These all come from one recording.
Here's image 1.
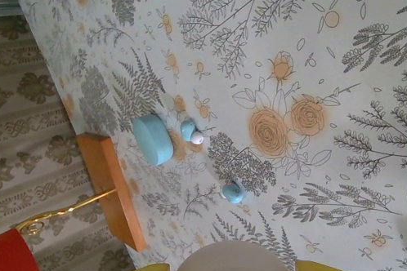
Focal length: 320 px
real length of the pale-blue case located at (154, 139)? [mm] 57 mm or so.
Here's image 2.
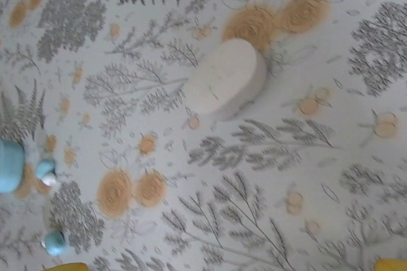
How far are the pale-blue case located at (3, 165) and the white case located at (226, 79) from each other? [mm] My estimate is 272 mm.
